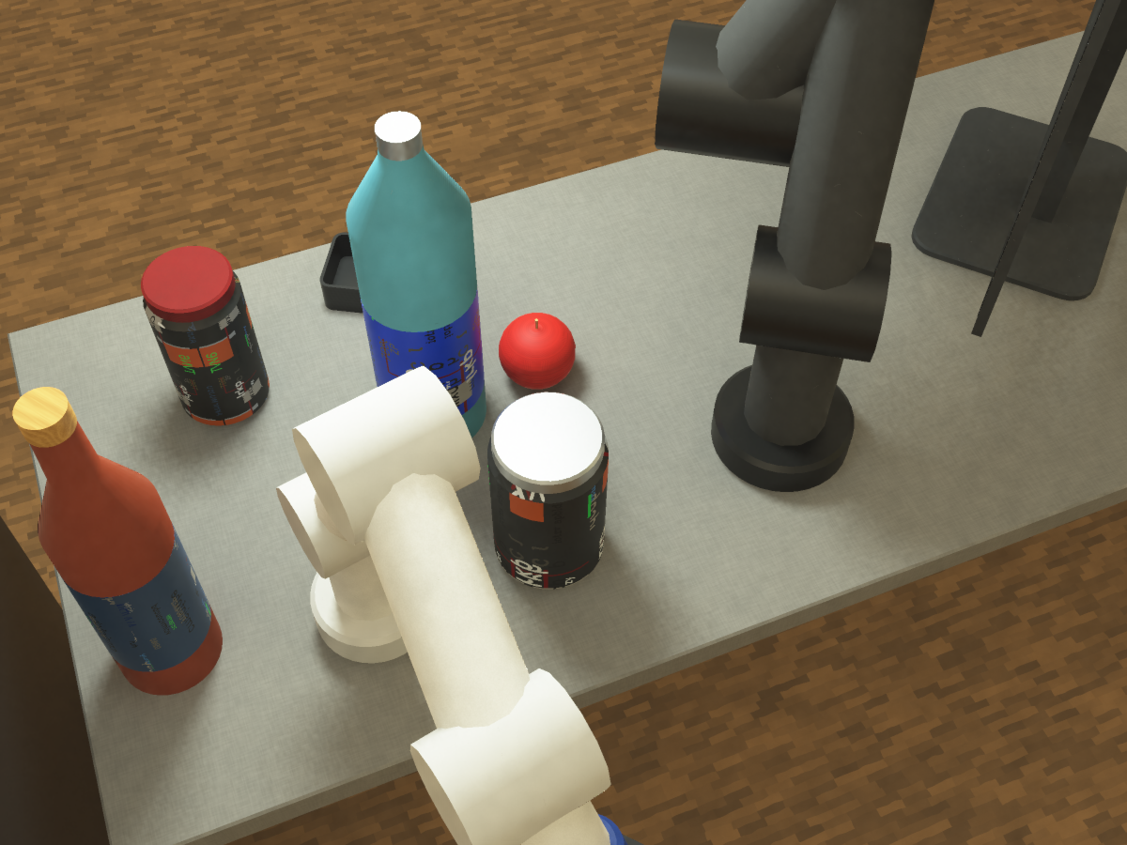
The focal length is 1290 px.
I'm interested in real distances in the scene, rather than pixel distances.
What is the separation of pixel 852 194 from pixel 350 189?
1.393 meters

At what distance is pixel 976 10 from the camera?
2384 mm

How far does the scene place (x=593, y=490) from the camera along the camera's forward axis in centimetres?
90.2

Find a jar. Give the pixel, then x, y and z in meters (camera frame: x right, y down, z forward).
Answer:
(548,489), at (-0.010, 0.046, 0.882)

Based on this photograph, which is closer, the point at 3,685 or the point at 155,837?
the point at 155,837

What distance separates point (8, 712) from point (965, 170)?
39.80 inches

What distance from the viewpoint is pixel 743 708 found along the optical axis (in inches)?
62.26

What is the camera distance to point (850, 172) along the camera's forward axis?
2.717 feet

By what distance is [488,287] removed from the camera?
117.7 centimetres

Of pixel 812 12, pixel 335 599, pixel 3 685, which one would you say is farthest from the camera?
pixel 3 685

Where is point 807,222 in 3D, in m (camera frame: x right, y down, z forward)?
(0.163, -0.133, 0.864)

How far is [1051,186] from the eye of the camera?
118.2 cm

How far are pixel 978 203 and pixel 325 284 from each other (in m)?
0.616

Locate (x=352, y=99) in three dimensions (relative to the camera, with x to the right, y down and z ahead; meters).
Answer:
(-0.364, -0.559, 2.235)

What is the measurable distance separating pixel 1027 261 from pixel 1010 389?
0.146 m

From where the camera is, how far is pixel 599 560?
1.011m

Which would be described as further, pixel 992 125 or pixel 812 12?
pixel 992 125

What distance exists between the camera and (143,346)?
3.723ft
